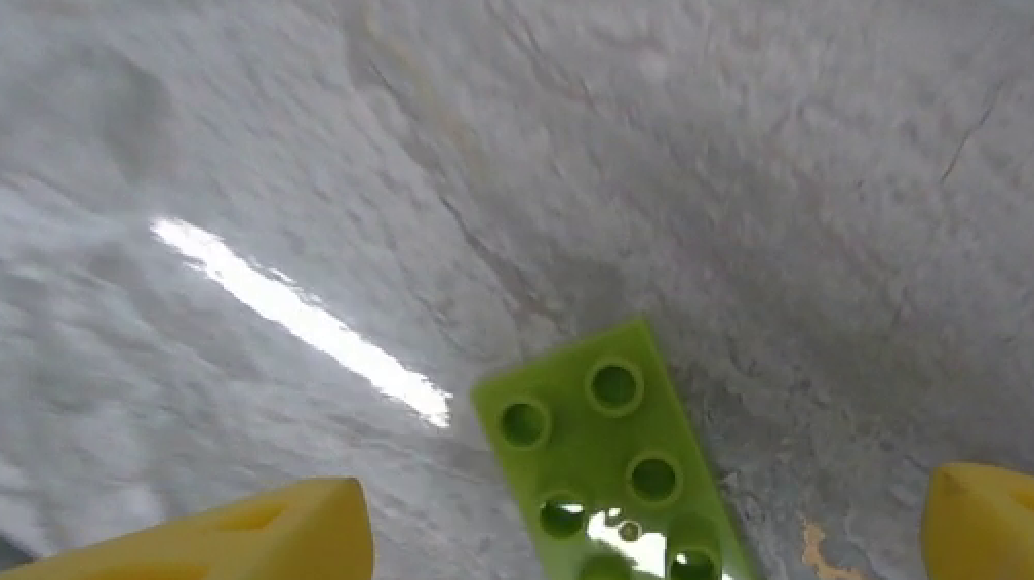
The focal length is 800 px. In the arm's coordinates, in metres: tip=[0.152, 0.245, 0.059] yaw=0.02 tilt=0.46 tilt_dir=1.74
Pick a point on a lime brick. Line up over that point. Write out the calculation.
Lime brick: at (624, 519)
Spot straight below the gripper: (660, 428)
Gap right in the picture ≈ -0.006 m
Gap up in the picture ≈ -0.015 m
Picture right, in the arm's axes = (cos(yaw), sin(yaw)) = (cos(0.02), sin(0.02)) = (1.000, 0.020)
Picture up, in the arm's axes = (-sin(yaw), cos(yaw)) = (-0.020, 1.000)
Move = gap right × picture right + gap up × picture up = -0.006 × (1.000, 0.020) + (-0.015) × (-0.020, 1.000) = (-0.006, -0.015) m
Target = tip + move = (0.152, 0.245) + (-0.006, -0.015) = (0.146, 0.230) m
Distance to move = √((-0.006)² + (-0.015)²) = 0.016 m
Lined up to begin with (within 0.02 m)? 0.016 < 0.02, so yes
